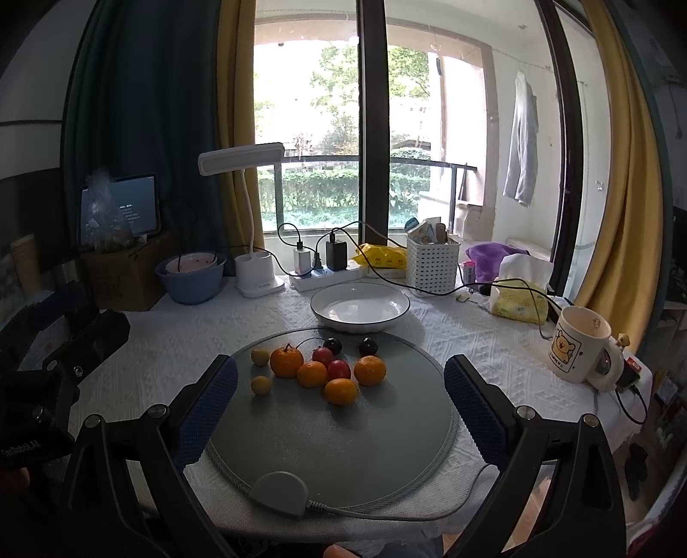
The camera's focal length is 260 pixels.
<question>The point at (152,329) vs the point at (452,491), which is nearer the lens?</question>
<answer>the point at (452,491)</answer>
<question>Seen from the camera, which is farther off, the point at (459,459) or the point at (478,83)?</question>
<answer>the point at (478,83)</answer>
<question>Next, the distance between the point at (459,459) and the point at (247,291). (Unit: centimeters)</question>
<answer>50.1 cm</answer>
<question>What's the distance to the point at (240,483) from the camera position (centimeters)?</question>
<answer>17.9 cm</answer>
<question>Depth to the point at (247,291), please. (Unit: centimeters)</question>
<answer>55.3 cm</answer>
<question>Please report the distance between the lens and the point at (247,67). (Unit: centimeters)</question>
<answer>40.2 cm</answer>
<question>Roughly how far is the point at (452,491) from the point at (478,83) in the actual scene (centimeters)?</question>
<answer>262.6 cm</answer>
